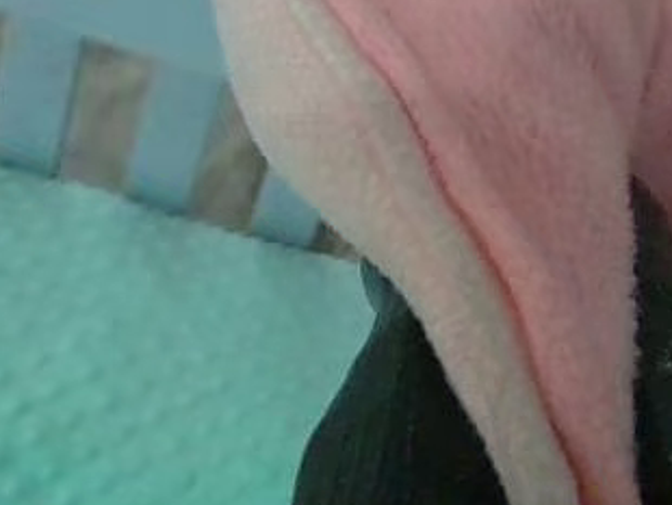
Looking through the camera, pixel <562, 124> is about 2.5 inches away.
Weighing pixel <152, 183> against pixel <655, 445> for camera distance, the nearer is pixel <655, 445>.
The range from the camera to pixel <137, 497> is 20.8 inches.
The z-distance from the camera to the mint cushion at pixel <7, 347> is 21.4 inches.
